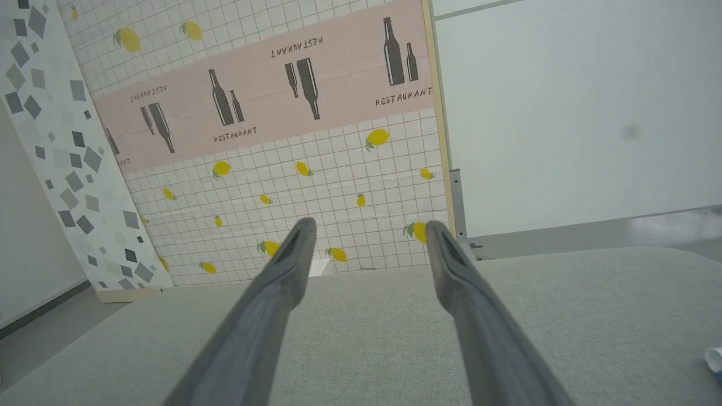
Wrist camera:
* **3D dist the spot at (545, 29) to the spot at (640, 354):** 968 millimeters
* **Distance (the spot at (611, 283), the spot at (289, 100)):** 883 millimeters
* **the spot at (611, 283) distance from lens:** 339 millimeters
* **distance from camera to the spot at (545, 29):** 852 millimeters
